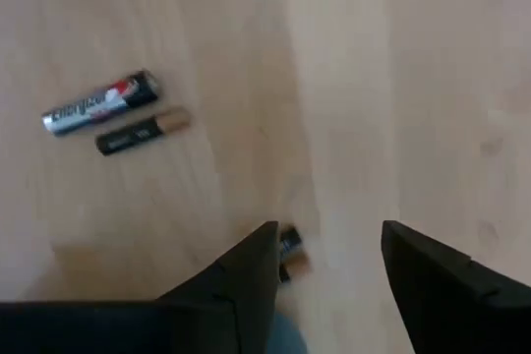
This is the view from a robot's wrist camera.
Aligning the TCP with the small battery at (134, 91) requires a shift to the left.
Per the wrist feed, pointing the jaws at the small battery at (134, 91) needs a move up.
